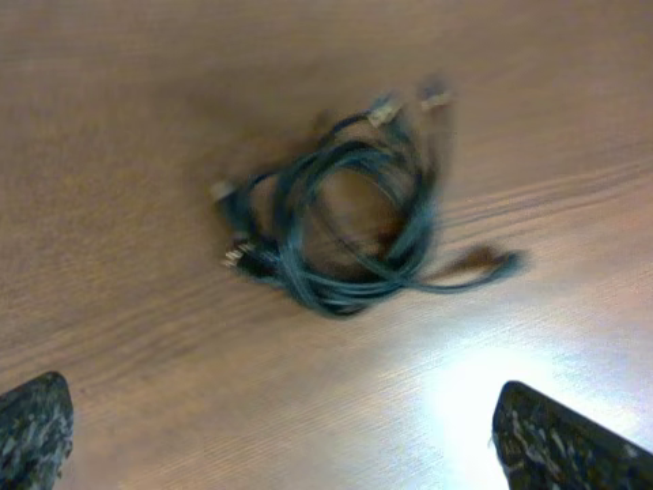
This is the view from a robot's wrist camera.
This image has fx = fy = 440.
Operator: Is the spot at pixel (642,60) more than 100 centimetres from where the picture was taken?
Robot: no
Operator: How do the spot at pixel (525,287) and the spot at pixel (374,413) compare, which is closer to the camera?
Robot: In the depth comparison of the spot at pixel (525,287) and the spot at pixel (374,413), the closer one is the spot at pixel (374,413).
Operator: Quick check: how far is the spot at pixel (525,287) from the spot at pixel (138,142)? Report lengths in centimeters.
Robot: The spot at pixel (138,142) lies at a distance from the spot at pixel (525,287) of about 30.3 centimetres.
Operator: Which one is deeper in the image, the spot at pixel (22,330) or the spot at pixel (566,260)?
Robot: Of the pair the spot at pixel (566,260) and the spot at pixel (22,330), the one farther out is the spot at pixel (566,260).
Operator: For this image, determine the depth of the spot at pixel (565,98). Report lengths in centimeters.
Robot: From the lens, the spot at pixel (565,98) is about 40.8 centimetres away.
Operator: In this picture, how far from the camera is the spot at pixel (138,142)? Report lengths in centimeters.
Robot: The spot at pixel (138,142) appears at a camera distance of 26.5 centimetres.
